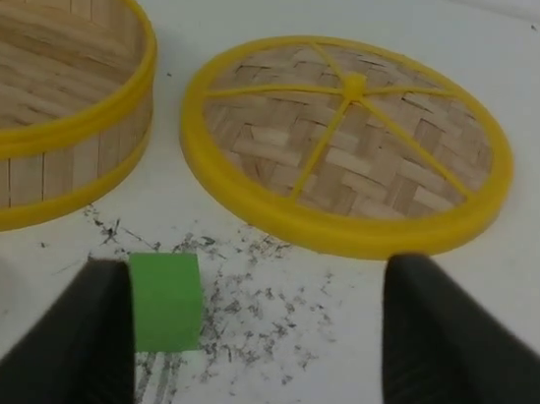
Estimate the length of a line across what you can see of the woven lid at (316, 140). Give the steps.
Physical size ≈ 21.2 cm
Opposite edges: (182, 107), (507, 188)
Size in the image = √((507 - 182)² + (188 - 107)²) = 335 px
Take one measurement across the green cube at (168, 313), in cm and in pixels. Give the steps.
Physical size ≈ 4.8 cm
Opposite edges: (164, 254), (172, 352)
Size in the image = √((172 - 164)² + (352 - 254)²) = 98 px
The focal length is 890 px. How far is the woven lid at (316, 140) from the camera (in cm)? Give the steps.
Distance = focal length · physical size / size in the image = 890 · 21.2 / 335 = 56.3 cm
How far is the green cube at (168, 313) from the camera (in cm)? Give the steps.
Distance = focal length · physical size / size in the image = 890 · 4.8 / 98 = 43.6 cm
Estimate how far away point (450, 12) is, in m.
0.780
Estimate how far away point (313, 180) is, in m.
0.533
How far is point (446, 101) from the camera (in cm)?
61.0
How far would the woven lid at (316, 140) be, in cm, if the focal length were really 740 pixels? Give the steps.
Distance = focal length · physical size / size in the image = 740 · 21.2 / 335 = 46.8 cm
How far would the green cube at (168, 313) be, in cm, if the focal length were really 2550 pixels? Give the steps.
Distance = focal length · physical size / size in the image = 2550 · 4.8 / 98 = 124.9 cm
